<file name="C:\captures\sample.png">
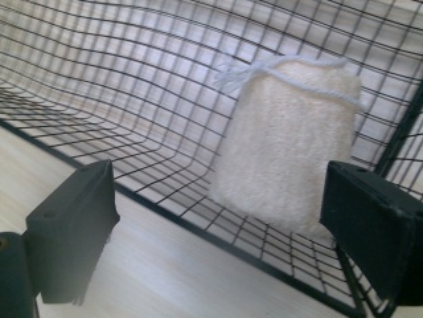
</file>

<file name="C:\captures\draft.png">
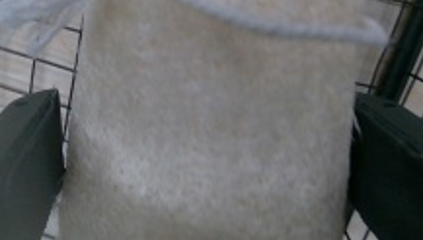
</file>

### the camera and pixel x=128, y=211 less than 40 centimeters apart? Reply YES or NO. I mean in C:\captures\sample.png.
YES.

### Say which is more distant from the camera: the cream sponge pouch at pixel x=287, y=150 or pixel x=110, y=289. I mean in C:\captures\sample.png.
Farther: pixel x=110, y=289

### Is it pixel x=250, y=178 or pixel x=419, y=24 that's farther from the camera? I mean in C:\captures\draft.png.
The more distant is pixel x=419, y=24.

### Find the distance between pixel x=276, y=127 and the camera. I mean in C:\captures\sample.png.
The camera is 12.8 centimeters from pixel x=276, y=127.

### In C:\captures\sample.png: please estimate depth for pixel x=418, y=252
Looks like 6.4 centimeters.

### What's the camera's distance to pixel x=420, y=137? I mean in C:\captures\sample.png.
Roughly 16.7 centimeters from the viewpoint.

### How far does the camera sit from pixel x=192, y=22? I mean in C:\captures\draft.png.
That's 6.3 centimeters.

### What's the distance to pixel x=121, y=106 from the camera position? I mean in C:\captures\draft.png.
Around 6.7 centimeters.

